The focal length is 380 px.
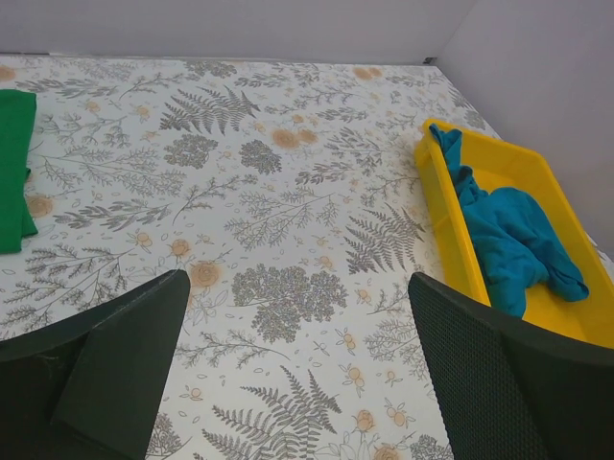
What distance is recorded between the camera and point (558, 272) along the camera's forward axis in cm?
53.2

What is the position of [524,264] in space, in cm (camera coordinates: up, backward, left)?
(-3.7, -45.4, -27.4)

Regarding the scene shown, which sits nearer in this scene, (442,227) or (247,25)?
(442,227)

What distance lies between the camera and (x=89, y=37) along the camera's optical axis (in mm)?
515

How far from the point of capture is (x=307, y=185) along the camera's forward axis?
508mm

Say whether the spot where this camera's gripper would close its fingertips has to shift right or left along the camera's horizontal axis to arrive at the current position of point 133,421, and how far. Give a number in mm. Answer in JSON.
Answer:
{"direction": "left", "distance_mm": 45}

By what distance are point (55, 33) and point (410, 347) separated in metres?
0.599

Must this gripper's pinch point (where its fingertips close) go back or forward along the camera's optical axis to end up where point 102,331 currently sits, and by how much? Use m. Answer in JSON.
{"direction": "back", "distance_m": 0.062}

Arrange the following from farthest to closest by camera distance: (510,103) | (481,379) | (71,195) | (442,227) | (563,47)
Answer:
(510,103), (563,47), (442,227), (71,195), (481,379)

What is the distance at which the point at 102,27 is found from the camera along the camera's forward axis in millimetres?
511

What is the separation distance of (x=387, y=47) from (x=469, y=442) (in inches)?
33.02

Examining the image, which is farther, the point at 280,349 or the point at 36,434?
the point at 280,349

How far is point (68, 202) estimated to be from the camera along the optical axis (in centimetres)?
37.8

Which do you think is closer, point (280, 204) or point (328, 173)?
point (280, 204)

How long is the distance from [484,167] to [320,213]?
14.26 inches

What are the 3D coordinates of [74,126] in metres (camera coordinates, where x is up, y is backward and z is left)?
(0.125, -0.433, 0.262)

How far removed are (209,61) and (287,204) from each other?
28.8 cm

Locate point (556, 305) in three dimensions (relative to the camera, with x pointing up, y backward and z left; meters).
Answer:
(-0.104, -0.540, -0.374)

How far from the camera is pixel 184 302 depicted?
0.484ft

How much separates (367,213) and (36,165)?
39.2 cm

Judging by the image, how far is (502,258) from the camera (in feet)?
1.496

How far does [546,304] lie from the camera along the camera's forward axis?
21.00 inches

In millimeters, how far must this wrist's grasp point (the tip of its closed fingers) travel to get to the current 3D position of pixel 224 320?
237

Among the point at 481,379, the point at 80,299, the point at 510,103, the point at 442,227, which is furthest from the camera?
the point at 510,103

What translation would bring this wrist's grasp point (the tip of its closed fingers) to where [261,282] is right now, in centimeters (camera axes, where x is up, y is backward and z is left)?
(-3.4, -25.3, 3.9)

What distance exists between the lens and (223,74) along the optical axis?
1.904ft

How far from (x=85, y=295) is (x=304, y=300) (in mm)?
211
